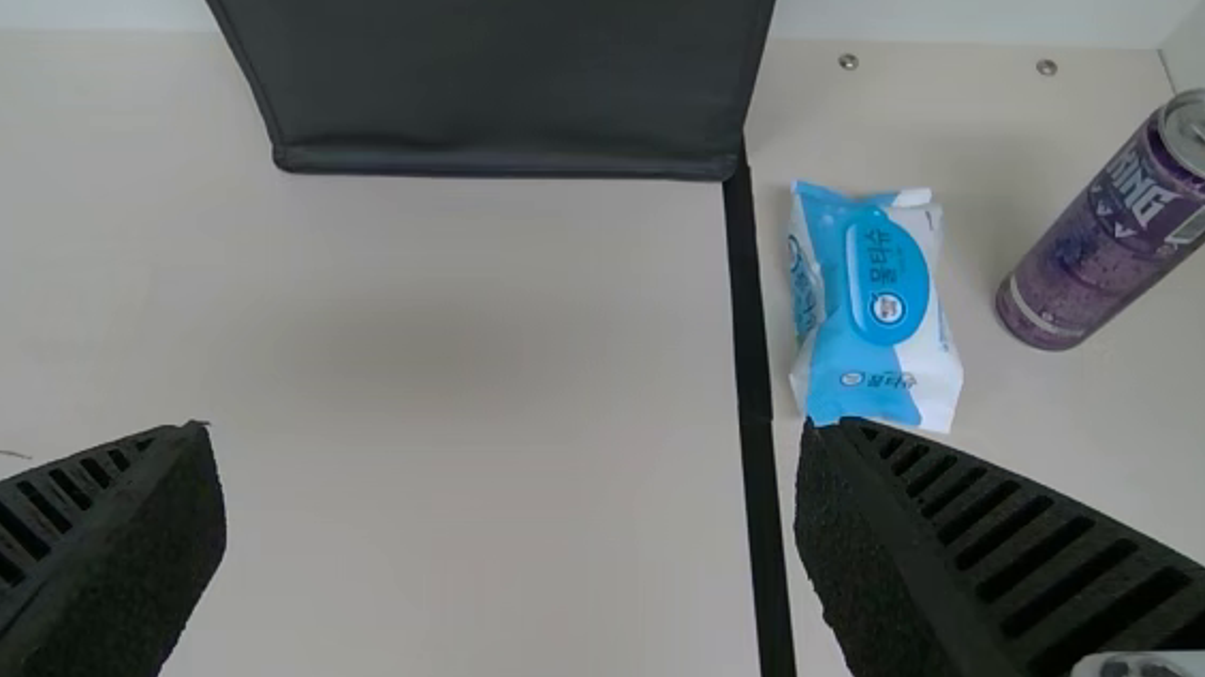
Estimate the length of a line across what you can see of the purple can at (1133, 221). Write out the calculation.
Actual span ≈ 5.8 cm
Endpoints: (1096, 175), (1171, 268)
Span in the image = √((1171 - 1096)² + (268 - 175)²) = 119 px
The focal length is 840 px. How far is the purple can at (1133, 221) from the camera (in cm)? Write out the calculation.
Distance from the camera = focal length × actual span / span in the image = 840 × 5.8 / 119 = 40.9 cm
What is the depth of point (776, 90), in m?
0.579
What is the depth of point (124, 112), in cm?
55.7
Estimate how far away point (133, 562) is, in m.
0.089
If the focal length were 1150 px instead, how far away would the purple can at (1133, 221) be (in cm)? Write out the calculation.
Distance from the camera = focal length × actual span / span in the image = 1150 × 5.8 / 119 = 56.1 cm
